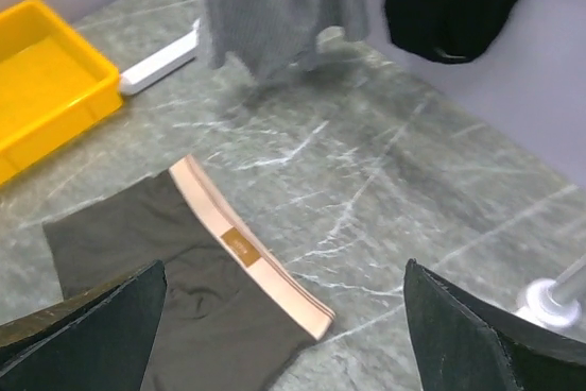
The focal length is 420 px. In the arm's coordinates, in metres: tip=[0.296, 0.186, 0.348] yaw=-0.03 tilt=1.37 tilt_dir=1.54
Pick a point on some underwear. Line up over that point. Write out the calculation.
Underwear: at (205, 320)
Spot straight below the gripper: (297, 389)
Offset right in the picture ≈ -0.106 m
Offset up in the picture ≈ 0.075 m
Picture right, in the arm's axes = (cos(yaw), sin(yaw)) = (cos(-0.03), sin(-0.03)) = (1.000, -0.030)
Picture up, in the arm's axes = (-sin(yaw), cos(yaw)) = (0.030, 1.000)
Move = offset right × picture right + offset up × picture up = -0.106 × (1.000, -0.030) + 0.075 × (0.030, 1.000) = (-0.104, 0.078) m
New position = tip + move = (0.296, 0.186) + (-0.104, 0.078) = (0.192, 0.264) m
Length of the move = √((-0.104)² + 0.078²) = 0.130 m
Lined up already (within 0.02 m)? 0.130 ≥ 0.02, so no
